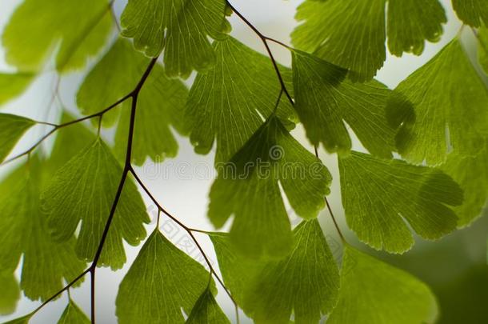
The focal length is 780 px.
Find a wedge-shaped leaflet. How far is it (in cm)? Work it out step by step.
Location: (263, 190)
Edge pixels: (239, 248), (294, 139)
Size in pixels = √((294 − 239)² + (248 − 139)²) = 122 px
True size ≈ 1.4 cm
Distance from the camera = focal length × true size ÷ size in pixels = 780 × 1.4 ÷ 122 = 9.0 cm
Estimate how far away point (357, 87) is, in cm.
9.6
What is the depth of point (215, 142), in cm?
9.9
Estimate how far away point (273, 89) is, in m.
0.100
